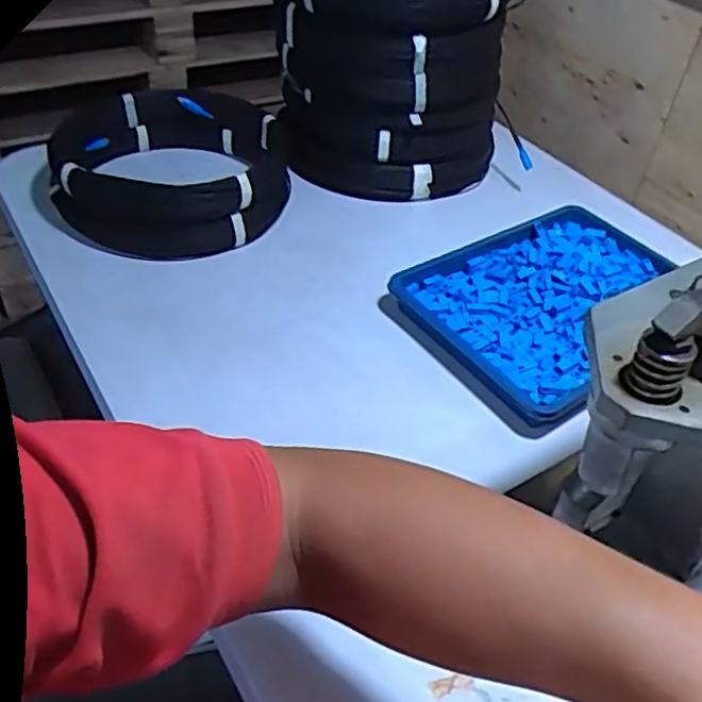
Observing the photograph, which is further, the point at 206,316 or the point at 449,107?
the point at 449,107

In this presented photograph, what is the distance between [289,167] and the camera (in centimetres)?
93.2

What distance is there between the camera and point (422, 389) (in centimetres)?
70.9

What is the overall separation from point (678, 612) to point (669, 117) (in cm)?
89.4

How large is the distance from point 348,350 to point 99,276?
0.278m

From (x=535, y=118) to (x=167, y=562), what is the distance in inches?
42.67

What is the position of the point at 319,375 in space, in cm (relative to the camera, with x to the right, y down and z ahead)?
(-3.2, 2.6, 72.4)

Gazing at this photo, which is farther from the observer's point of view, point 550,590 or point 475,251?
point 475,251

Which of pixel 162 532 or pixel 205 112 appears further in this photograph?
pixel 205 112

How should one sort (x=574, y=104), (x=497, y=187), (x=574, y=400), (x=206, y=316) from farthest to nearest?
(x=574, y=104)
(x=497, y=187)
(x=206, y=316)
(x=574, y=400)

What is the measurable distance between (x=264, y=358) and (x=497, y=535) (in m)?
0.450

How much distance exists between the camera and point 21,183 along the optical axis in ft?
2.844

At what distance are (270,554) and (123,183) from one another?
0.528 m

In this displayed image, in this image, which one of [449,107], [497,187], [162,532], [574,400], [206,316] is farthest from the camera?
[497,187]

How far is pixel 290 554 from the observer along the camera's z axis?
343 mm

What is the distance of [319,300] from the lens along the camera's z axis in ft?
2.563

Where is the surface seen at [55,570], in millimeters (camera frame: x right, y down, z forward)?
(-113, 84, 271)

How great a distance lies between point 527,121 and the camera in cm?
119.8

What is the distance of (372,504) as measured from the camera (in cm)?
33.9

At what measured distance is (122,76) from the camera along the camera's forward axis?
4.937ft

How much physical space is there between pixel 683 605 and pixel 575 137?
96.5 cm

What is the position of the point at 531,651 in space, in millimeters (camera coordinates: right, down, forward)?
(75, 125, 293)

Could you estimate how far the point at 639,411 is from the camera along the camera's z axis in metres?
0.391
